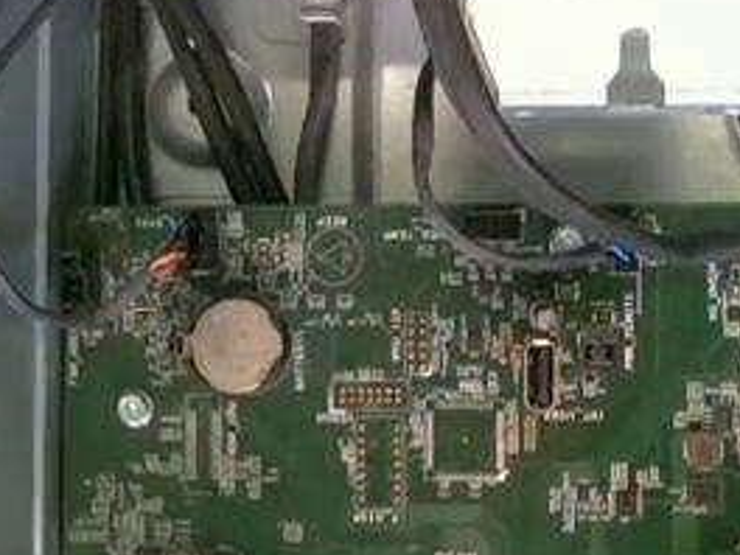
how far away is the surface at x=542, y=57 from the camera in this shot Approx. 15.7 cm.
At what distance from the camera does the surface at x=113, y=483 appear? Approx. 25.3 cm.
How far does the surface at x=138, y=458 lie from the point of view of this shot? Approx. 25.2 cm.
What distance separates the surface at x=245, y=505 from the camera? Approx. 24.8 cm.
Is the surface at x=332, y=514 nearer than 10 cm to the camera or not? Answer yes or no. No.
If I'm looking through this camera, how far away is the surface at x=295, y=23? Approx. 26.5 cm.
What distance separates the surface at x=646, y=491 from the camera? Approx. 23.5 cm.
Can you estimate how far the surface at x=138, y=458 is from the surface at x=295, y=23? Approx. 10.6 cm.
